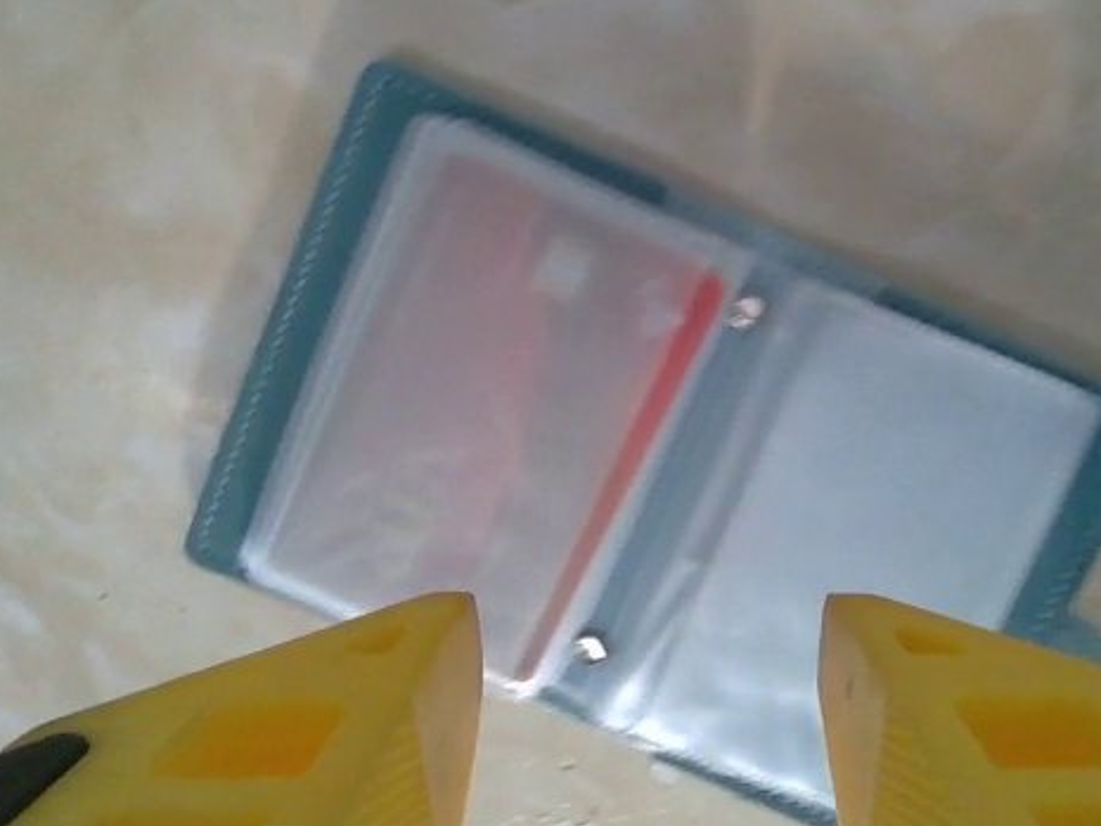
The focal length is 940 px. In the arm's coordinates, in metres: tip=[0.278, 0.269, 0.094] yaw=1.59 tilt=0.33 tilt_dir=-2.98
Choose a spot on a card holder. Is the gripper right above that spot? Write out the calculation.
Card holder: pixel (555, 386)
Going straight down, the gripper lands at: (669, 435)
Error right in the picture ≈ -0.020 m
Error up in the picture ≈ 0.009 m
Picture right, in the arm's axes = (cos(yaw), sin(yaw)) = (cos(1.59), sin(1.59)) = (-0.019, 1.000)
Picture up, in the arm's axes = (-sin(yaw), cos(yaw)) = (-1.000, -0.019)
Move = error right · picture right + error up · picture up = -0.020 · (-0.019, 1.000) + 0.009 · (-1.000, -0.019) = (-0.009, -0.020) m
New position = tip + move = (0.278, 0.269) + (-0.009, -0.020) = (0.269, 0.249) m
Distance to move = √((-0.009)² + (-0.020)²) = 0.022 m
Lined up (within 0.02 m)? 0.022 ≥ 0.02, so no
